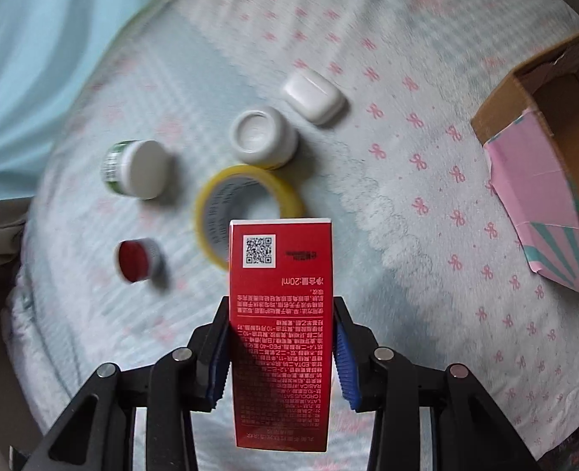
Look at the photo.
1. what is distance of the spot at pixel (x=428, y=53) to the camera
Close to 19.9 centimetres.
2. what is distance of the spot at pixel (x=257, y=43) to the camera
Close to 25.4 centimetres.
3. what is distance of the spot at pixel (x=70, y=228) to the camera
Close to 37.4 centimetres.
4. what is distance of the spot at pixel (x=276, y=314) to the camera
Close to 9.4 centimetres.
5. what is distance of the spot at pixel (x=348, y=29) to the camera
Close to 22.2 centimetres.
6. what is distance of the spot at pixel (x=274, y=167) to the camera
Close to 25.1 centimetres.
